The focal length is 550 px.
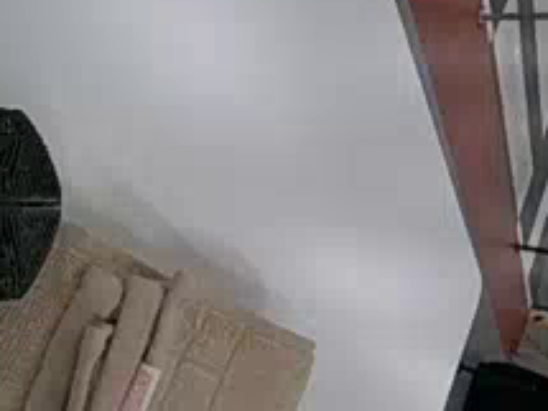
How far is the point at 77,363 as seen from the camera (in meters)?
0.225

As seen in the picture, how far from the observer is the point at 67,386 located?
0.227 metres

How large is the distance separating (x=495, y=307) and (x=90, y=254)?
201.22 inches

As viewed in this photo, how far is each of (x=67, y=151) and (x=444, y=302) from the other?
2.028 feet

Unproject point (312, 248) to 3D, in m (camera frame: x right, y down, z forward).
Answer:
(0.028, 0.032, 0.417)

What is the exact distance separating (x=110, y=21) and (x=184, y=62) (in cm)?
4.9

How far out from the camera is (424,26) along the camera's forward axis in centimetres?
262.4

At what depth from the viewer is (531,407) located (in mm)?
4079

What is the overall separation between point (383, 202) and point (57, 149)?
347 mm

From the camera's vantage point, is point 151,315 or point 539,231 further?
point 539,231

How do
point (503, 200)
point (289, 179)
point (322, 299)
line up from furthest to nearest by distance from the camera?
point (503, 200), point (322, 299), point (289, 179)

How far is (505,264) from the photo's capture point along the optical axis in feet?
16.027

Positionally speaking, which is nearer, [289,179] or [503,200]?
[289,179]

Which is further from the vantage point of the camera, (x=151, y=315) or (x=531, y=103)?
(x=531, y=103)

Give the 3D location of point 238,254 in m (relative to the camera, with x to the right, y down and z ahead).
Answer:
(-0.023, 0.030, 0.341)

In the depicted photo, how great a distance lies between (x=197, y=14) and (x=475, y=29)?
3.299 meters

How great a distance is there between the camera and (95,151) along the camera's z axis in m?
0.240

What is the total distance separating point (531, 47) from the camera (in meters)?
4.300

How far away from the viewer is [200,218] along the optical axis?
1.001 ft

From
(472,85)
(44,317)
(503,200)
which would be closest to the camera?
(44,317)

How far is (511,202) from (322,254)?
4653 mm

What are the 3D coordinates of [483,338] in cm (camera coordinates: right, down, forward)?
(171.3, 109.2, 462.9)

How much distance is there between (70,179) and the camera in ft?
0.761
